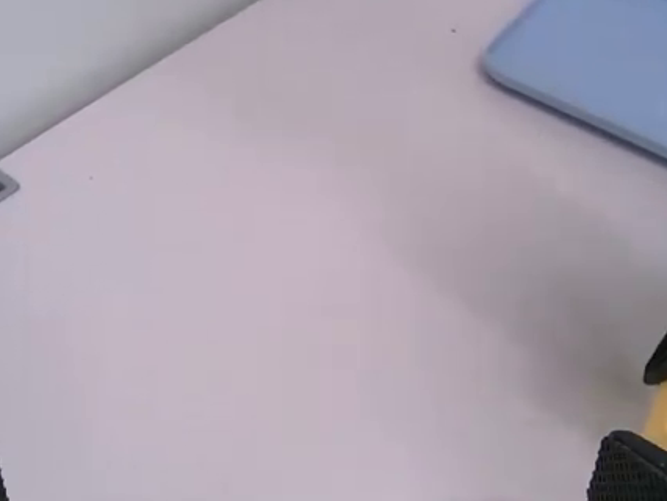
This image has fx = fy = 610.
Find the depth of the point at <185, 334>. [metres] Approx. 0.334 m.
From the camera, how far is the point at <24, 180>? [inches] Approx. 15.3 in.
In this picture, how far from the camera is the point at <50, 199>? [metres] Approx. 0.381 m.
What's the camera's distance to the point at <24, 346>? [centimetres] Approx. 31.5 cm.
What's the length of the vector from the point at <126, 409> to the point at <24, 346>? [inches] Approx. 2.7 in.
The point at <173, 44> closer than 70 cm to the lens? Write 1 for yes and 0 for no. 1
